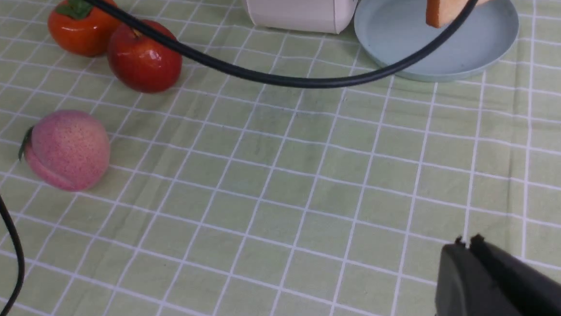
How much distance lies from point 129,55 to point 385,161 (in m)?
0.299

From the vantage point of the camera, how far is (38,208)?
1.552ft

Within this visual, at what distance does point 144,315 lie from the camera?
0.388m

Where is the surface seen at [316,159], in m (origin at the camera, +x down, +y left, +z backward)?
(0.001, -0.038, -0.455)

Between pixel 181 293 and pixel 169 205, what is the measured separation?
0.095 m

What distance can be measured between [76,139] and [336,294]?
0.935 ft

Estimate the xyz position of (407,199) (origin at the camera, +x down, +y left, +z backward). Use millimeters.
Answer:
(40, -121, -412)

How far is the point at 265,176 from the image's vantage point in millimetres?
453

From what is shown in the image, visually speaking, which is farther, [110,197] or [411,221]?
[110,197]

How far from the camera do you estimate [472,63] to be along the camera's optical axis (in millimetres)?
496

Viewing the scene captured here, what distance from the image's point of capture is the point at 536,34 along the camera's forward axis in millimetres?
513

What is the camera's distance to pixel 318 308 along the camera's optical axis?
1.204ft

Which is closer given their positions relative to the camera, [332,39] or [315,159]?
[315,159]

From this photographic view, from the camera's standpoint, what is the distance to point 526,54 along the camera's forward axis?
1.629 ft

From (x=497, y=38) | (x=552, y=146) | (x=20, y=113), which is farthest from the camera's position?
(x=20, y=113)

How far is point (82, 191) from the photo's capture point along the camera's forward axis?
477mm

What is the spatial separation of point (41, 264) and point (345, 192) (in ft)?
0.999

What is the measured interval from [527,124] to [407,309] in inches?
9.22

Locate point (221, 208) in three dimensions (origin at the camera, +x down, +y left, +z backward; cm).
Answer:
(5.1, 5.8, -43.8)

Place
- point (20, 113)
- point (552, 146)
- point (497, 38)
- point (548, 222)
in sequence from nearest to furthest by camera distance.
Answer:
point (548, 222) → point (552, 146) → point (497, 38) → point (20, 113)

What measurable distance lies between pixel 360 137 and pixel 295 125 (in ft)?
0.242

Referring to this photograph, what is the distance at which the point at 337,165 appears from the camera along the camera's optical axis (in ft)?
1.464

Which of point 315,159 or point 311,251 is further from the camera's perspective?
point 315,159
